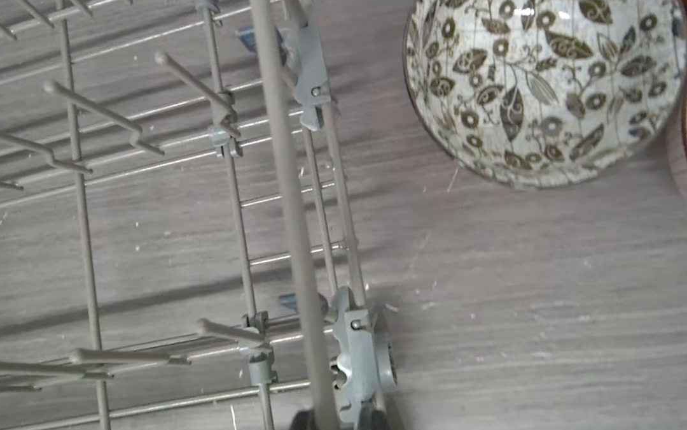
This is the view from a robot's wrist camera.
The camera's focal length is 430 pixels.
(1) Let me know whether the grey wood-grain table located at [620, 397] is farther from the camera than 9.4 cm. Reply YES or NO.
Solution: YES
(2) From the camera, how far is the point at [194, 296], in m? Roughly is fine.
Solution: Around 0.26 m
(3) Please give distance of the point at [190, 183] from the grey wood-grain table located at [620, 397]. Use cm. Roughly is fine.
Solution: Around 26 cm
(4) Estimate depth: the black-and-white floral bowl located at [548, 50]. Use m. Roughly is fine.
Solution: Around 0.22 m
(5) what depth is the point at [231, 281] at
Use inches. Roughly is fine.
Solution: Around 10 in
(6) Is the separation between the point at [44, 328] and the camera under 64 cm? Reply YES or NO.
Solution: YES
